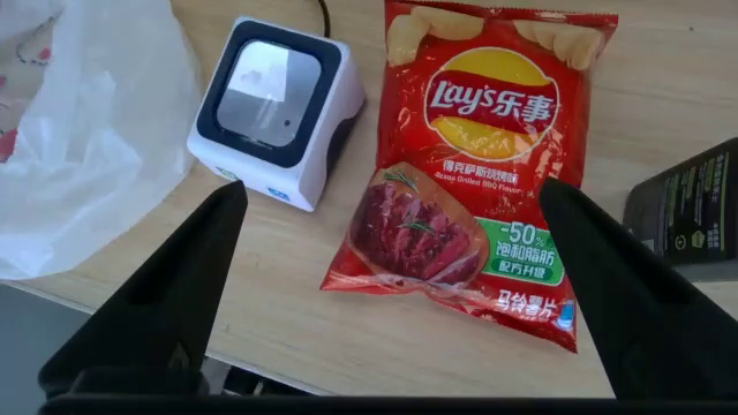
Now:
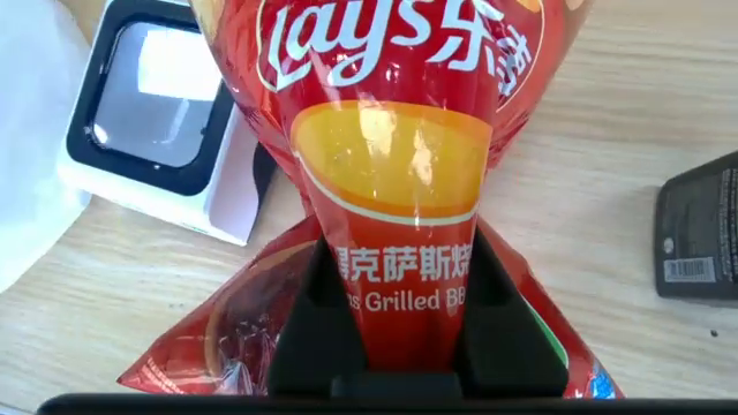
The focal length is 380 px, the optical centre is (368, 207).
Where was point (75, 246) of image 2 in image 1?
[178, 204]
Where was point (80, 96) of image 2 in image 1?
[209, 90]
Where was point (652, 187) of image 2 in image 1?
[624, 191]
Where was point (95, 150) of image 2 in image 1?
[217, 129]
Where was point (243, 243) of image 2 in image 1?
[312, 210]
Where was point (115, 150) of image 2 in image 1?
[231, 131]
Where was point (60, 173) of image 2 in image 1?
[188, 145]
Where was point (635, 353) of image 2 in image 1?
hidden
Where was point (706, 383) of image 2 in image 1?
hidden
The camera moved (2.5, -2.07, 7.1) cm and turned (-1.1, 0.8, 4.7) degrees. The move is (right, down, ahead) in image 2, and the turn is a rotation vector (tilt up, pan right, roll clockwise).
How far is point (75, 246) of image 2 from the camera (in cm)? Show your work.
Match in image 1: (178, 204)
Lens distortion: small
Without the rotation = (178, 204) rotated by (1.1, -0.8, -4.7) degrees = (171, 213)
Disparity in x = 171 - 75 = 96 px
Pixels from centre = 171 - 368 = -197 px
Depth = (focal length * move right - pixels from centre * move ahead) / disparity = (380 * 2.5 - (-197) * 7.1) / 96 = (950 - (-1398.7)) / 96 = 2348.7 / 96 = 24.5 cm
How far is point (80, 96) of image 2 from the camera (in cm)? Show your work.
Match in image 1: (209, 90)
Lens distortion: small
Without the rotation = (209, 90) rotated by (1.1, -0.8, -4.7) degrees = (192, 95)
Disparity in x = 192 - 80 = 112 px
Pixels from centre = 192 - 368 = -176 px
Depth = (focal length * move right - pixels from centre * move ahead) / disparity = (380 * 2.5 - (-176) * 7.1) / 112 = (950 - (-1249.6)) / 112 = 2199.6 / 112 = 19.6 cm
